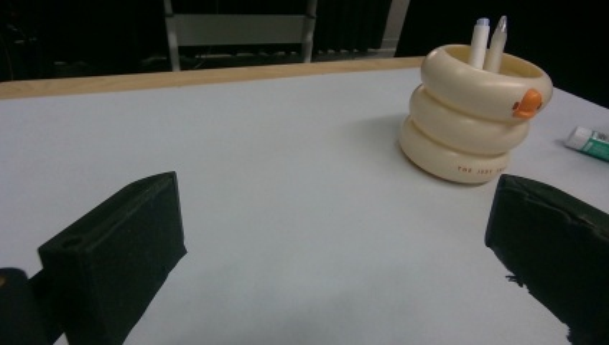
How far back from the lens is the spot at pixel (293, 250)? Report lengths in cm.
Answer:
20.6 cm
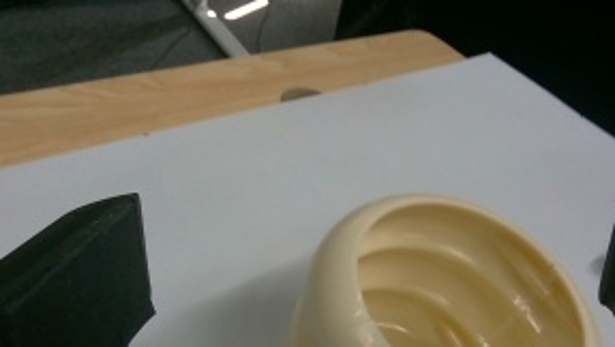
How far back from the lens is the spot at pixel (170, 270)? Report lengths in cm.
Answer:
24.4 cm
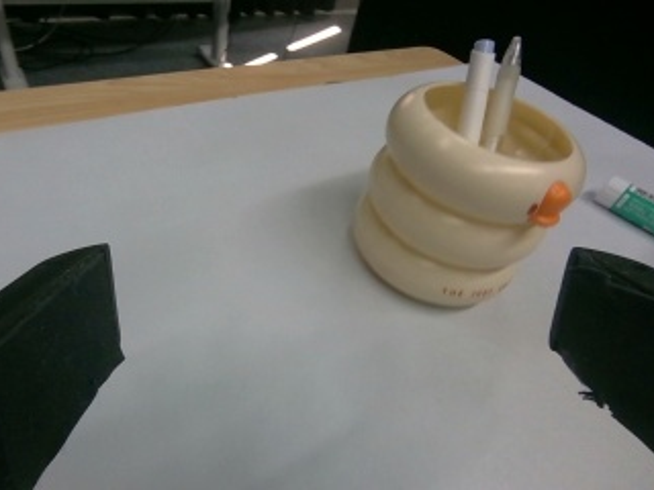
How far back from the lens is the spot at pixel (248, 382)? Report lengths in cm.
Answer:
20.5 cm
